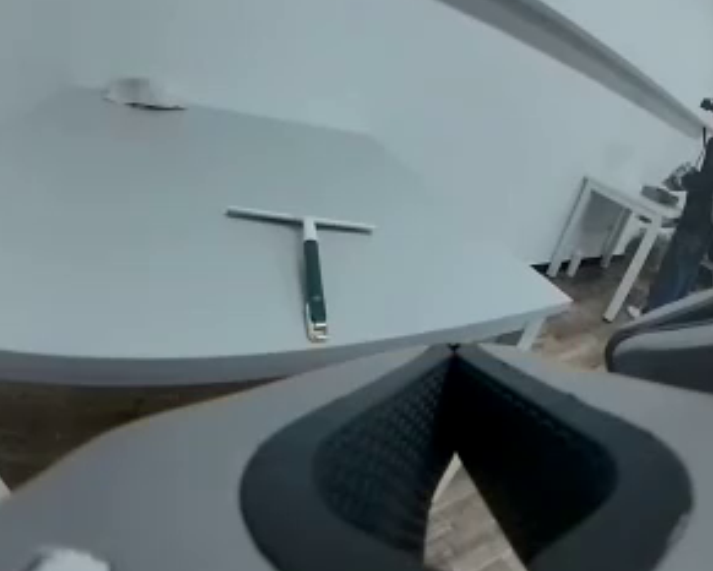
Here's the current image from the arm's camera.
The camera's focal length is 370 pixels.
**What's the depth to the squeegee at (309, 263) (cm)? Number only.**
50.2

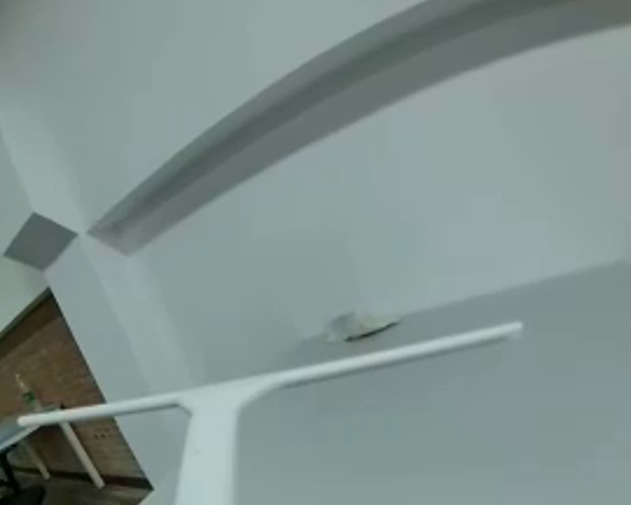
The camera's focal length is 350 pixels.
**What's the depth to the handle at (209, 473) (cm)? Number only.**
9.0

